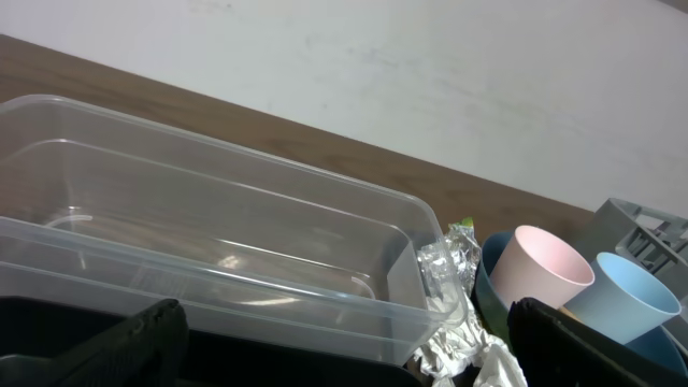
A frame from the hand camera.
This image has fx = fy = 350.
Going by depth from the camera, is the surface at (77, 96) the nearer one relative to the surface at (375, 118)?
Yes.
How far does the camera sit from the surface at (51, 120)?
Approximately 25.0 centimeters.
How far is the surface at (45, 91) beyond the surface at (415, 263) as seen from the camera?
Approximately 15.1 centimeters.
Depth estimate for the surface at (510, 137), please.
Approximately 62.6 centimeters.
What depth would a depth sensor at the camera report for the surface at (582, 34)?
Approximately 53.4 centimeters.
How far is it from the surface at (375, 118) over to the surface at (77, 96)?
Approximately 42.4 centimeters.
